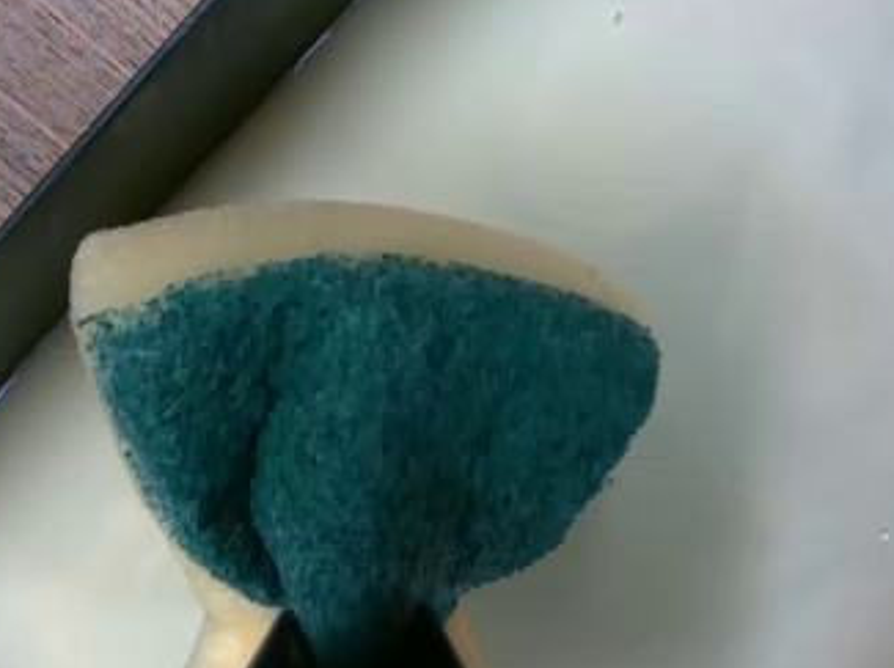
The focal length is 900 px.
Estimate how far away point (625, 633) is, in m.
0.157
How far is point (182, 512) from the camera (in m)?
0.085
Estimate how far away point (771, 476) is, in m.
0.152
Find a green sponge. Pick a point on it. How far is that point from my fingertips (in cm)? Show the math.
Where the fingertips would meet: at (353, 653), depth ≈ 9.5 cm
Green sponge: at (380, 399), depth ≈ 8.4 cm
Ahead = object depth − fingertip depth = 8.4 − 9.5 = -1.1 cm
Right of the fingertips ≈ 0.3 cm
Down from the fingertips ≈ -2.8 cm
Distance = √(ahead² + right² + down²) = √((-1.1)² + 0.3² + (-2.8)²) = 3.0 cm
